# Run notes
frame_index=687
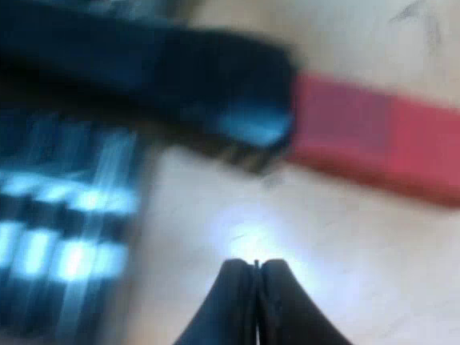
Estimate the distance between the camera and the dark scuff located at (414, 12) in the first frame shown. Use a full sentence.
Measured from the camera, the dark scuff located at (414, 12) in the first frame shown is 349 millimetres away.

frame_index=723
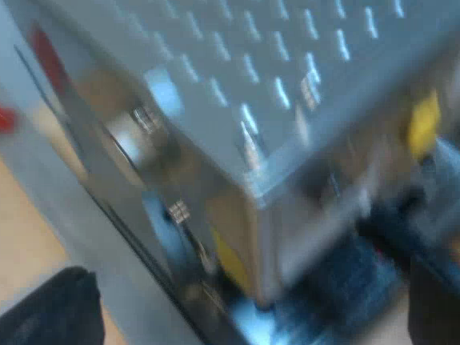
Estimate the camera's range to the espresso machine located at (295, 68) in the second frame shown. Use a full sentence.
The espresso machine located at (295, 68) in the second frame shown appears at a camera distance of 193 millimetres.

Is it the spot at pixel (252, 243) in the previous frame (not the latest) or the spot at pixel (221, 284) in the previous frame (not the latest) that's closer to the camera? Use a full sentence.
In the comparison between the spot at pixel (252, 243) in the previous frame (not the latest) and the spot at pixel (221, 284) in the previous frame (not the latest), the closer to the camera is the spot at pixel (221, 284) in the previous frame (not the latest).

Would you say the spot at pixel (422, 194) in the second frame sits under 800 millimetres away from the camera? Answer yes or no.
yes

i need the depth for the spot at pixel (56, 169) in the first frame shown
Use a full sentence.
The distance from the camera to the spot at pixel (56, 169) in the first frame shown is 230 millimetres.

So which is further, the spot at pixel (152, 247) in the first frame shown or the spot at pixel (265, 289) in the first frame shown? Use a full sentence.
Out of the spot at pixel (152, 247) in the first frame shown and the spot at pixel (265, 289) in the first frame shown, the one further from the camera is the spot at pixel (152, 247) in the first frame shown.

